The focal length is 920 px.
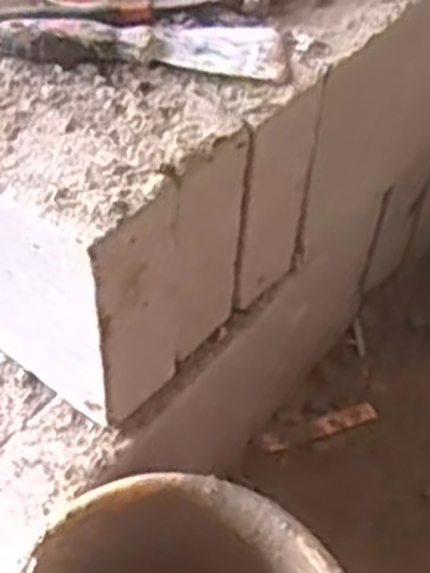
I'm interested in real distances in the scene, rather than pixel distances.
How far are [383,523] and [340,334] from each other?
21.1 centimetres

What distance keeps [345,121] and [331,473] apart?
35.3cm

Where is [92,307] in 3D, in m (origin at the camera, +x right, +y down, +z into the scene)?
(-0.075, 0.013, 0.556)

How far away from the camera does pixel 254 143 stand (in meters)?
0.611

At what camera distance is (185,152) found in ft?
1.872

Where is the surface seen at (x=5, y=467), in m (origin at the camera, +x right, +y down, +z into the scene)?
(-0.151, 0.131, 0.642)

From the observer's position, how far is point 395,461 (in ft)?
2.947

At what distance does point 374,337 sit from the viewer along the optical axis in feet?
3.244

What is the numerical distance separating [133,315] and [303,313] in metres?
0.280

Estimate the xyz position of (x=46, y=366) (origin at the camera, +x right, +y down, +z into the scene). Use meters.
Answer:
(-0.126, 0.060, 0.675)

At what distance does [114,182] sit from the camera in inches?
21.58

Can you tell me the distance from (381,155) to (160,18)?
249 millimetres

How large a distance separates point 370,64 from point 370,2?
1.83 inches

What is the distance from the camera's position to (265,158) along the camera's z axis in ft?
2.073

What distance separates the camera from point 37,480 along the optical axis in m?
0.635

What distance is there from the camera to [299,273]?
0.791 m

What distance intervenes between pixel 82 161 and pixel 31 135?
42mm

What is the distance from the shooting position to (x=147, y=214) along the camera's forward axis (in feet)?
1.788
